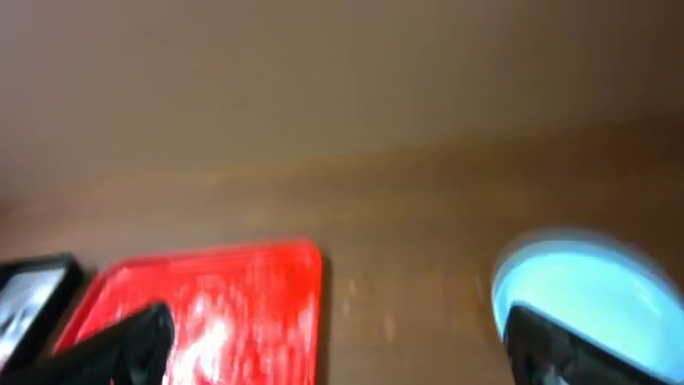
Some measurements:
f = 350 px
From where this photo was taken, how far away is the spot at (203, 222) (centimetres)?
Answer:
65.6
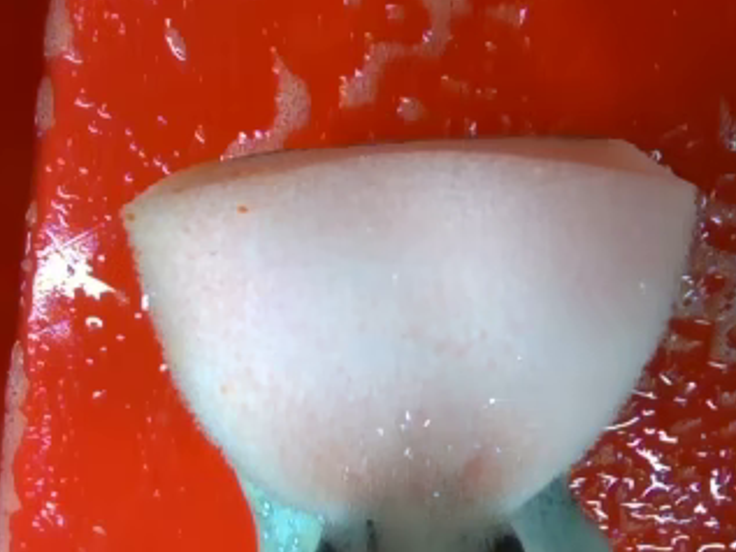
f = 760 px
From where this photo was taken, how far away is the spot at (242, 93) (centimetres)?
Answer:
12.6
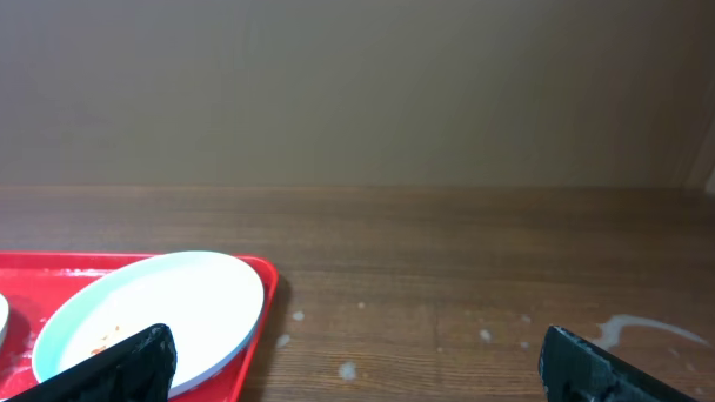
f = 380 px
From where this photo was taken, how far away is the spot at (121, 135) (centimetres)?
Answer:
61.0
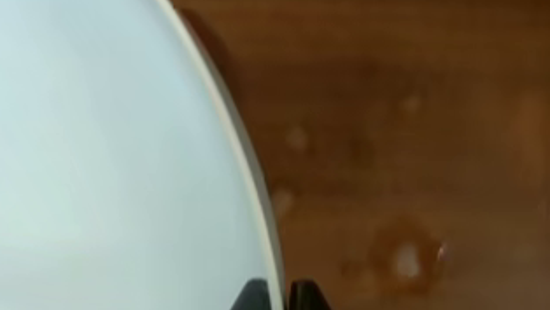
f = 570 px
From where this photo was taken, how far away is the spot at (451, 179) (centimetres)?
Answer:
28.2
